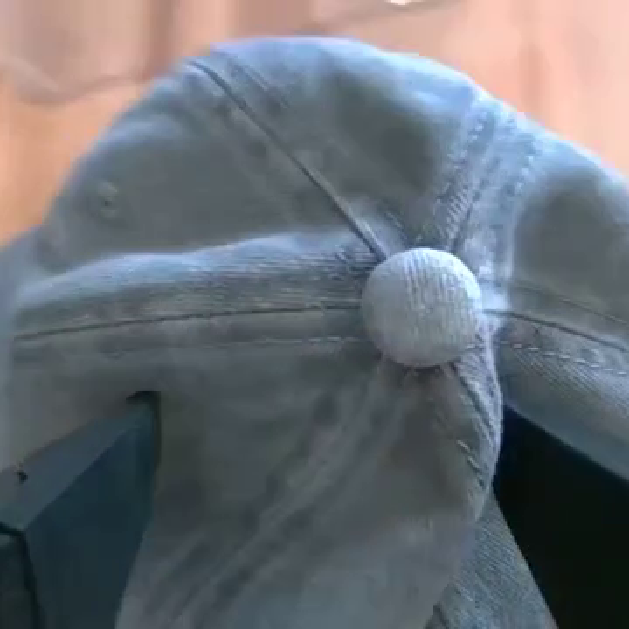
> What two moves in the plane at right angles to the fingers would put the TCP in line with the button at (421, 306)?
right 1.0 cm, up 2.9 cm
